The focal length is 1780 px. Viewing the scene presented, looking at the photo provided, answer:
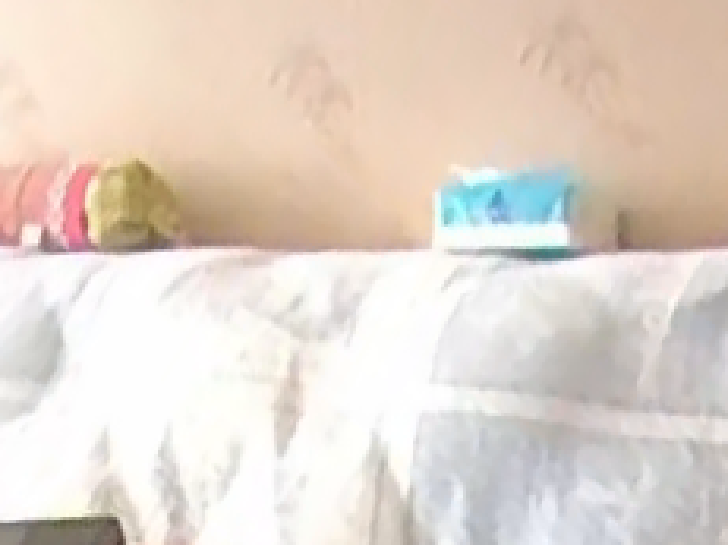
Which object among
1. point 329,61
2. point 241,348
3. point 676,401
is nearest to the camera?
point 676,401

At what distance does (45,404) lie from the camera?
54.65 inches

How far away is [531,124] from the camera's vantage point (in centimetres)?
145.2

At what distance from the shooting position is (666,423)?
1165 millimetres

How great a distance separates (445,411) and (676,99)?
0.34 meters

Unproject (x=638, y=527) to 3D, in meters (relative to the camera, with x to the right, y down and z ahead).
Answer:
(0.178, 0.165, 1.143)

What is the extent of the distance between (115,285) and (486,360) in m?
0.35

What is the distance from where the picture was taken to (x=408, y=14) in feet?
4.80

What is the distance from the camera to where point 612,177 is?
1478 millimetres

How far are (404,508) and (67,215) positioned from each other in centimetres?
46.2

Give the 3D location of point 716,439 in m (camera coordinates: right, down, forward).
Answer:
(0.230, 0.109, 1.151)

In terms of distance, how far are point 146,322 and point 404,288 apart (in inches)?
8.39

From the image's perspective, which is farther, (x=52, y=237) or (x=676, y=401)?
(x=52, y=237)

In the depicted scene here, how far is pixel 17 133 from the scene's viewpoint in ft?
5.56

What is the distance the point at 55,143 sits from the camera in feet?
5.52

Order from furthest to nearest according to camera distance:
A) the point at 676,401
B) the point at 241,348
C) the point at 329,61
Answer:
1. the point at 329,61
2. the point at 241,348
3. the point at 676,401

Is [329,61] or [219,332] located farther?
[329,61]

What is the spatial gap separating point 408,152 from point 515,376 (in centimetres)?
34.0

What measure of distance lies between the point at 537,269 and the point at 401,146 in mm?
261

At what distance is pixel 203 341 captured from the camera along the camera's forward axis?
1.34 m

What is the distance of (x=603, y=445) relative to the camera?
1177 millimetres

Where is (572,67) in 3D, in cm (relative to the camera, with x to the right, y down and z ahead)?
(16.4, -16.1, 139.9)

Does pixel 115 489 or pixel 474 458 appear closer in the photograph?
pixel 474 458
